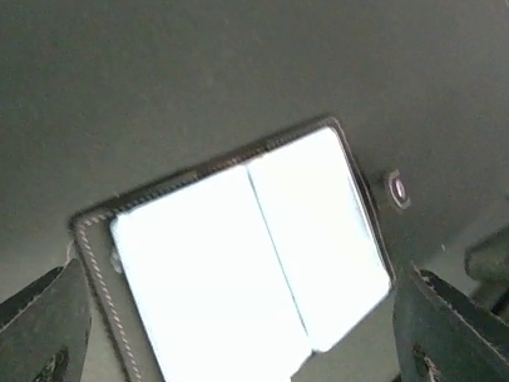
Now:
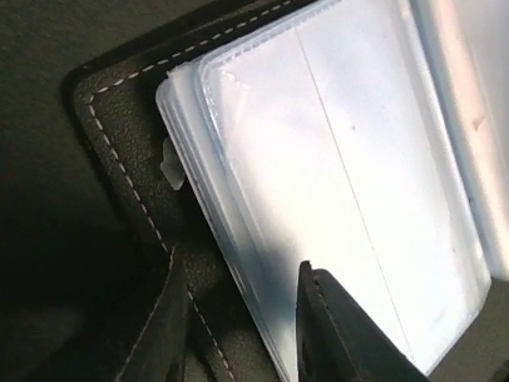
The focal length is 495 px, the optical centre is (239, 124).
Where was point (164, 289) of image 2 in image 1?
on the gripper
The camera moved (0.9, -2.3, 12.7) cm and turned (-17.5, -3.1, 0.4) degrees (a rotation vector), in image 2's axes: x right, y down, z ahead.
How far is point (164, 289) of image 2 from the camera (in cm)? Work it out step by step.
In image 1: it moves with the camera, so can't triangulate
Estimated depth ≈ 7.9 cm
